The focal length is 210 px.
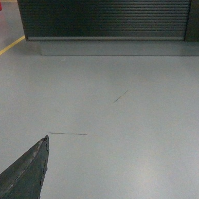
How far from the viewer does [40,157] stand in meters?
0.090

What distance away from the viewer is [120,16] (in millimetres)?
1526

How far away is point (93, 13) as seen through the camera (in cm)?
153.1

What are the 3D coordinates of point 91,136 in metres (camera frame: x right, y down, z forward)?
(-0.037, 0.171, 0.981)

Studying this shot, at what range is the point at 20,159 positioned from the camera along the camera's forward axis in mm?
84

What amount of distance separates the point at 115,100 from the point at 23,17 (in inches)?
38.48

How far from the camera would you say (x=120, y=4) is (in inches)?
58.48

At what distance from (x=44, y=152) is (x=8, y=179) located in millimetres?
20

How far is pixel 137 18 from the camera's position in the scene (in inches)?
59.81

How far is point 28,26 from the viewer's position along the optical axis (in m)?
1.635

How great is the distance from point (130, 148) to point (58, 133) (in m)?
0.351

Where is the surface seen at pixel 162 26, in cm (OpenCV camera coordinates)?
(47.3, -54.6, 152.9)

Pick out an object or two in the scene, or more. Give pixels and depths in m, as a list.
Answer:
- checkout (103, 2): 1.489 m

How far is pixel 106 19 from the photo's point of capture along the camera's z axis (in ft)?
5.071
